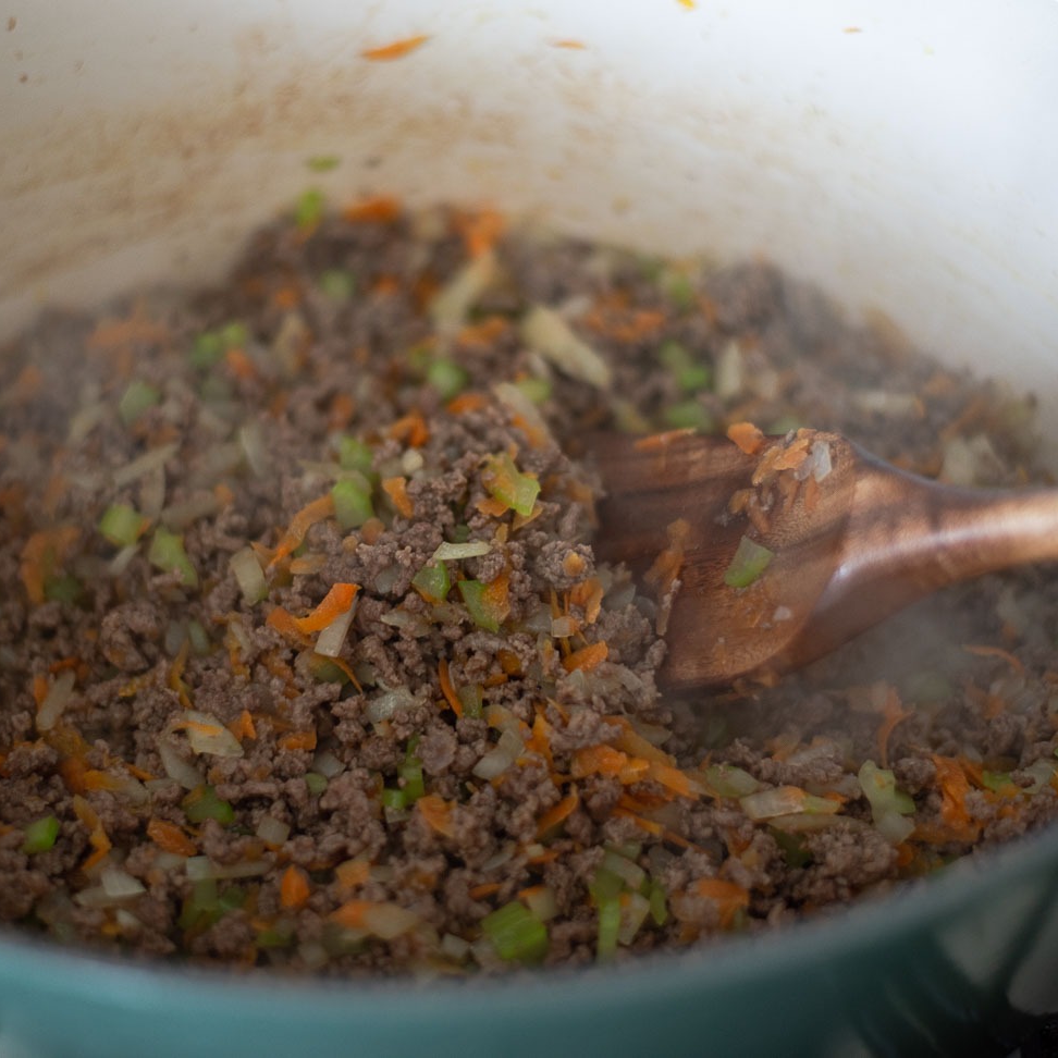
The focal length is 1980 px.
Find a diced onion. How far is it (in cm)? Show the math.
Location: (563, 347)
Edge pixels: (525, 316), (607, 383)
Span in pixels = sqrt((607 - 525)^2 + (383 - 316)^2) = 106 px
True span ≈ 2.0 cm
Depth = focal length * true span / span in pixels = 1980 * 2.0 / 106 = 37.4 cm
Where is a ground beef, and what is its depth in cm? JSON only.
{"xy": [381, 623], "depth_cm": 31.9}
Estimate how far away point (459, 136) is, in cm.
37.3
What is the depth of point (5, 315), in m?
0.368
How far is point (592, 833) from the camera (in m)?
0.303
